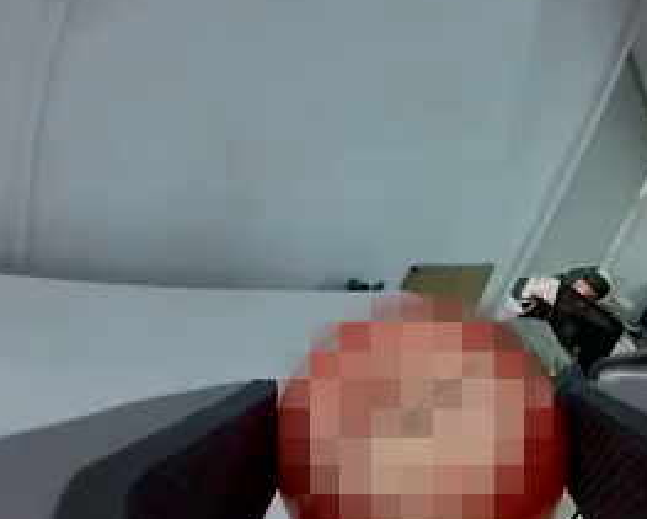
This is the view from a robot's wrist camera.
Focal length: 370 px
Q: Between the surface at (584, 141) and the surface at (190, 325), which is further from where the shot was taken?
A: My answer is the surface at (584, 141).
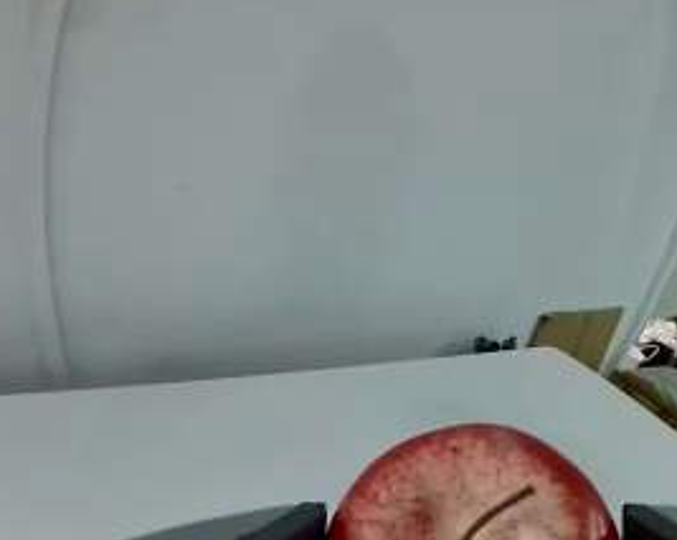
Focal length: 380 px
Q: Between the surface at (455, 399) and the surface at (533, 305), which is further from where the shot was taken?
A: My answer is the surface at (533, 305).
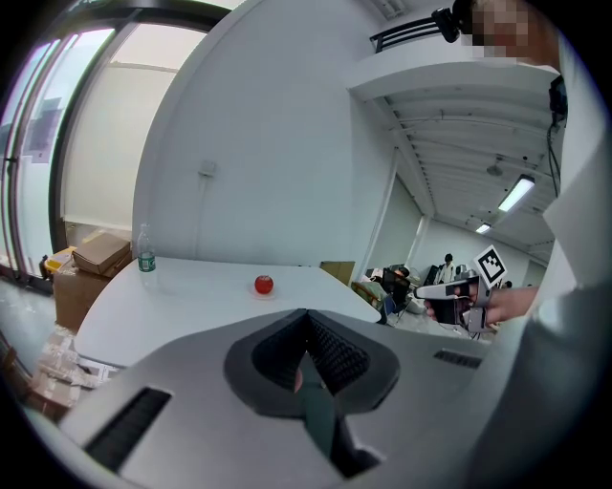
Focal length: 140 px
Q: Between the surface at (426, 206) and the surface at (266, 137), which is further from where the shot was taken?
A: My answer is the surface at (426, 206).
